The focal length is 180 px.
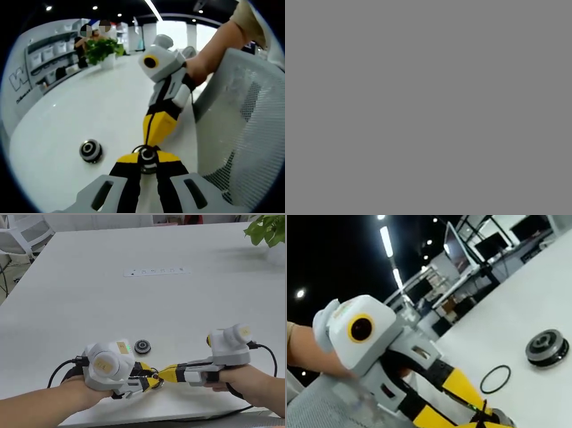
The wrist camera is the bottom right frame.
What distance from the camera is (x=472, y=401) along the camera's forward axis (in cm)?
12.7

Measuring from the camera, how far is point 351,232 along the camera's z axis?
233.5cm

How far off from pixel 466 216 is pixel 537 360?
4.597 meters

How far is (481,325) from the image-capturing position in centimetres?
39.6

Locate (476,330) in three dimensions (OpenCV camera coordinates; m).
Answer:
(0.108, 0.021, 0.401)

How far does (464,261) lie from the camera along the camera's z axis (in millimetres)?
757

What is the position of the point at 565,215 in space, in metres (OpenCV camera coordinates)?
(1.108, -1.027, 1.037)

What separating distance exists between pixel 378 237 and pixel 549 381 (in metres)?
3.389

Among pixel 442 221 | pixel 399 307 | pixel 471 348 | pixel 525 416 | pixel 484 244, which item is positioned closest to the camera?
pixel 525 416

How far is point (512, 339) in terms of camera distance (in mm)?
238

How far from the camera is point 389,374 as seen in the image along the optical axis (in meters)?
0.181

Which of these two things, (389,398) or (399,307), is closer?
(389,398)

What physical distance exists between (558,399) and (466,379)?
79 millimetres

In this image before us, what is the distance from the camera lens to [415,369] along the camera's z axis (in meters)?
0.179

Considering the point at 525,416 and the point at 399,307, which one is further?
the point at 399,307

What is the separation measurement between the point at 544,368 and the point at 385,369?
165 mm

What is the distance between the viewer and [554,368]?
12.8 centimetres

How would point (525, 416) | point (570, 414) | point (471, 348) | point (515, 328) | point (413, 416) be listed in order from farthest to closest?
1. point (471, 348)
2. point (515, 328)
3. point (413, 416)
4. point (525, 416)
5. point (570, 414)

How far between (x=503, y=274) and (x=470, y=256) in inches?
53.69

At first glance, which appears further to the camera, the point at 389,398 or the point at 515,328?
the point at 515,328

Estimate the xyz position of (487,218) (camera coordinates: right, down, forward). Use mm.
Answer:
(1189, -2478, 3529)

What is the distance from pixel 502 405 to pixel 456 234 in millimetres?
697

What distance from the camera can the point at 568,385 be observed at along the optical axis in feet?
0.332
